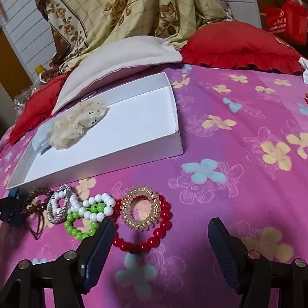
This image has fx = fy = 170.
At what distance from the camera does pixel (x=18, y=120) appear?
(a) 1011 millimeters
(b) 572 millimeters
(b) 572 millimeters
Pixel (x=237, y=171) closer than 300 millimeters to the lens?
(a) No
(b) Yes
(b) Yes
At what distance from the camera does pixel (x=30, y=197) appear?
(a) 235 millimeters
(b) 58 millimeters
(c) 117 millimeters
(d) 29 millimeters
(a) 235 millimeters
